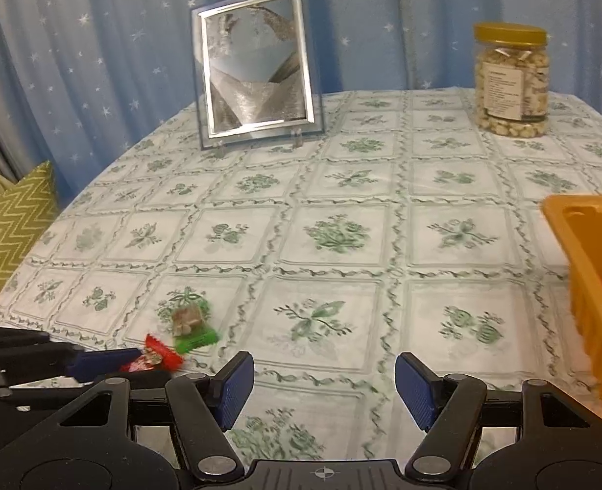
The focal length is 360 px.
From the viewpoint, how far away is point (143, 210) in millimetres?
405

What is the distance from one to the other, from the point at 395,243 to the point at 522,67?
0.928 ft

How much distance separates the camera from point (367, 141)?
430 mm

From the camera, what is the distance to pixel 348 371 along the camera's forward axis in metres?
0.20

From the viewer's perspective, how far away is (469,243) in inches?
10.01

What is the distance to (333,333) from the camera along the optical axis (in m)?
0.22

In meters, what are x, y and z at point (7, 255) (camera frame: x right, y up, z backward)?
(-0.779, -0.009, -0.745)

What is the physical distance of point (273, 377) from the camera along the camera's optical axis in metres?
0.20

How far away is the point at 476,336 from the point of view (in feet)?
0.63

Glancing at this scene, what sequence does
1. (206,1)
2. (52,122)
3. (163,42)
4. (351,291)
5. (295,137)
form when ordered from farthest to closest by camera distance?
(52,122)
(163,42)
(206,1)
(295,137)
(351,291)

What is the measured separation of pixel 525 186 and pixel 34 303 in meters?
0.51

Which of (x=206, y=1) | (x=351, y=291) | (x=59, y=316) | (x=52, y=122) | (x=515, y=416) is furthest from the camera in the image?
(x=52, y=122)

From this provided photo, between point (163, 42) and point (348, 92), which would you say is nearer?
point (348, 92)

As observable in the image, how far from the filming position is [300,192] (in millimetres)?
356

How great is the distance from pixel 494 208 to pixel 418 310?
0.13 m

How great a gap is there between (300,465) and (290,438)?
13.0 cm

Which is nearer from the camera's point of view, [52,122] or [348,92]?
[348,92]

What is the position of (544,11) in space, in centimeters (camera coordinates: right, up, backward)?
(42.5, 43.6, -45.4)

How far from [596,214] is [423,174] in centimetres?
19.0

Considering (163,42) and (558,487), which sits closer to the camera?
(558,487)

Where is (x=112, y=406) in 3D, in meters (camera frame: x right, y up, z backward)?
(-0.044, -0.036, -0.070)

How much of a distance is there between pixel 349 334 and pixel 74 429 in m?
0.18

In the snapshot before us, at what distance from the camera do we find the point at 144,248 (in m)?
0.34
